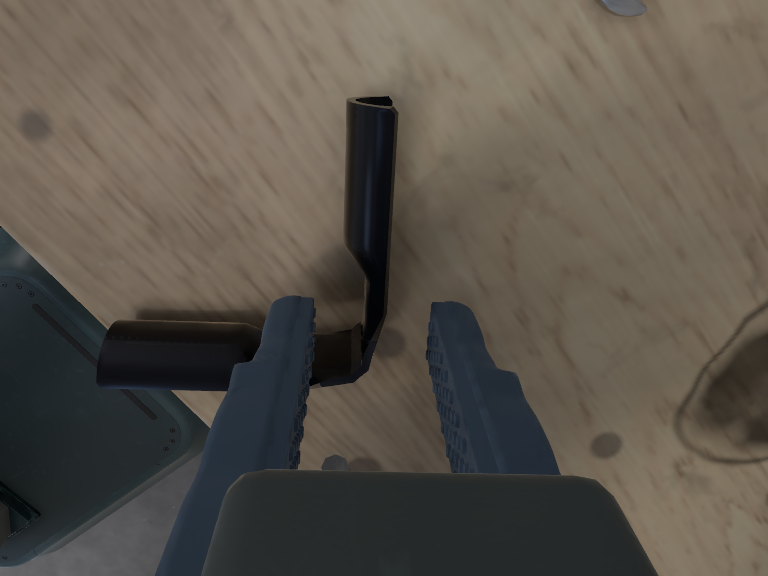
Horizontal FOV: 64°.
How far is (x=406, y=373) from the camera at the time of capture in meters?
0.206

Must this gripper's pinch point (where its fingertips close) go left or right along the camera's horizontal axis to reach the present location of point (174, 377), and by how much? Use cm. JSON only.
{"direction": "left", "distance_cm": 5.4}

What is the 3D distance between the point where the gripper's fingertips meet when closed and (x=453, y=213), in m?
0.044

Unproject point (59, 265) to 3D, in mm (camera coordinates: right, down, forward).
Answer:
(-98, -7, 187)

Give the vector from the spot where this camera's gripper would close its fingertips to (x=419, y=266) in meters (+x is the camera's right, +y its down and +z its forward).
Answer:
(0.014, -0.017, 0.023)

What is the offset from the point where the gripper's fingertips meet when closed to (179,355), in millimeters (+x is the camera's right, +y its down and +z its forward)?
(-53, 8, 3)

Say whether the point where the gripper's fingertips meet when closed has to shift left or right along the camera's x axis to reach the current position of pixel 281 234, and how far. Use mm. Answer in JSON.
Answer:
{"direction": "left", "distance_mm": 28}

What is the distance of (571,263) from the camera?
0.634ft

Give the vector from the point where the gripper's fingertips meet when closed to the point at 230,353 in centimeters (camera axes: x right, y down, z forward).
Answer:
(-4.0, 0.8, 0.4)

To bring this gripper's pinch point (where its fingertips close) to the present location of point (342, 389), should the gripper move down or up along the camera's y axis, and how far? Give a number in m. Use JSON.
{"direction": "down", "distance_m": 0.024}

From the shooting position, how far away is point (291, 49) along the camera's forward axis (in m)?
0.166

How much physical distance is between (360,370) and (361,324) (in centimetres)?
2.6

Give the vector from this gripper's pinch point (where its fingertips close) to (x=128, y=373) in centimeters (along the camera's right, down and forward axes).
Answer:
(-6.6, 1.3, 0.0)

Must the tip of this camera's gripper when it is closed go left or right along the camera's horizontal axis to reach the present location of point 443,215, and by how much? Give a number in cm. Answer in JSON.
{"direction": "right", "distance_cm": 2.1}

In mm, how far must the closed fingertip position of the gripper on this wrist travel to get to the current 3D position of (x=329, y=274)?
31

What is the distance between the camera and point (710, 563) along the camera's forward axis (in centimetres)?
24.4

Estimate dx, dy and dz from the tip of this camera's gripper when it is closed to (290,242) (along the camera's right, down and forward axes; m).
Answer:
(-0.025, -0.024, 0.019)

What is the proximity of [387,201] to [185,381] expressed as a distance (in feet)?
0.245

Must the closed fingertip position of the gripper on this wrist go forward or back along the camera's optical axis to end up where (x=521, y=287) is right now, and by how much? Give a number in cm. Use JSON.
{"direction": "forward", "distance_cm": 2.7}
